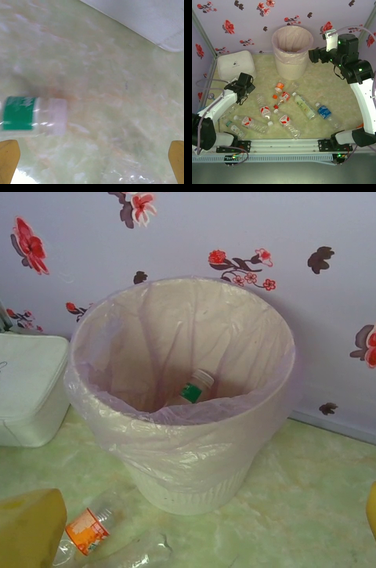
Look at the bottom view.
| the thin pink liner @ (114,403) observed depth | 29.3 cm |
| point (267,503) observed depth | 52.0 cm |
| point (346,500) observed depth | 51.7 cm |
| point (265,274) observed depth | 48.8 cm |
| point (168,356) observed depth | 54.2 cm |
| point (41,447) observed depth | 60.9 cm |
